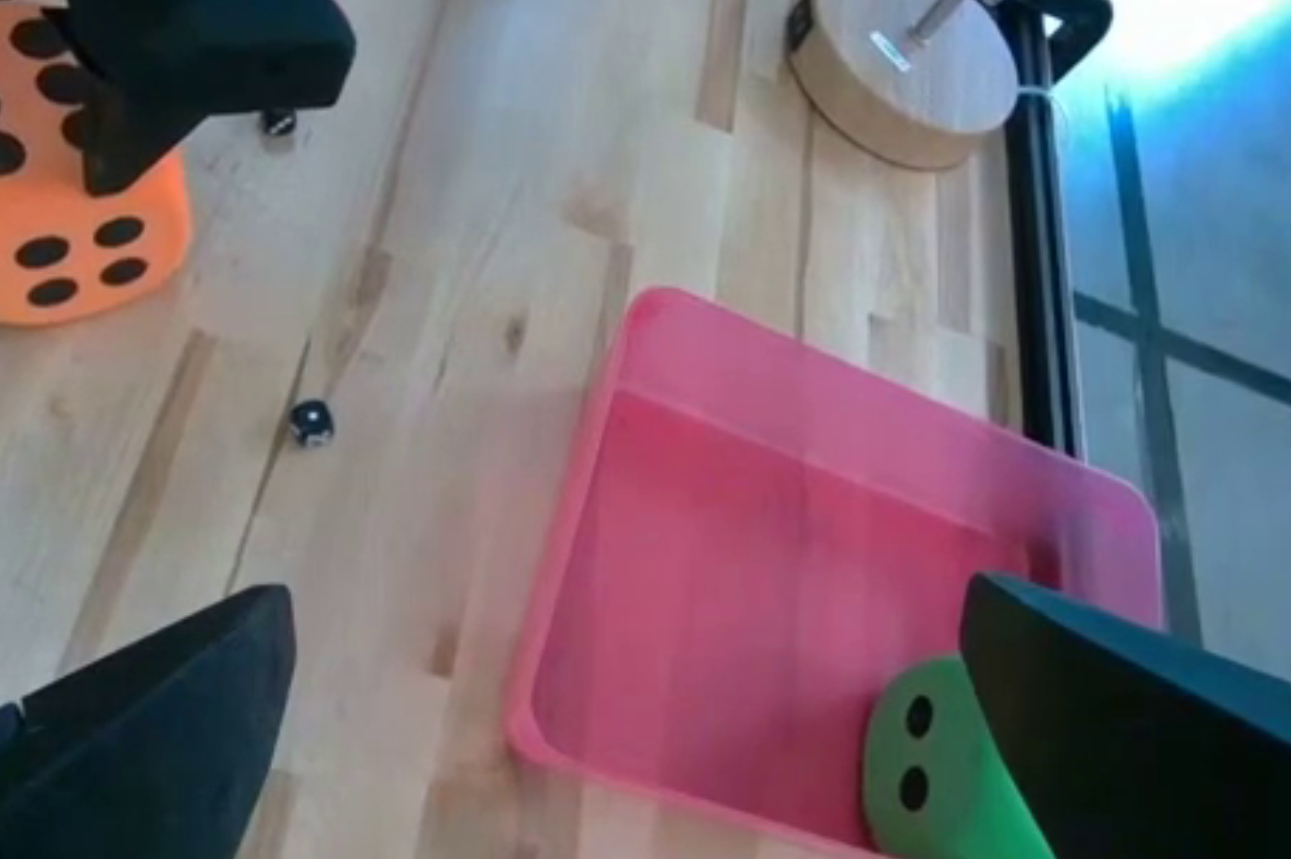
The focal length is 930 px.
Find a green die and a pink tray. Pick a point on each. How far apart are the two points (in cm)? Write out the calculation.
Green die: at (947, 809), depth ~ 33.0 cm
Pink tray: at (789, 507), depth ~ 42.5 cm
Offset in the image plane ~ 11.1 cm
Depth offset = 42.5 - 33.0 = 9.5 cm
Total distance = sqrt(offset in the image plane**2 + depth offset**2) = sqrt(11.1**2 + 9.5**2) = 14.6 cm
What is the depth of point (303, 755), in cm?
32.3
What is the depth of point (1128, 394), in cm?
183.6
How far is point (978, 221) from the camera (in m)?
0.54
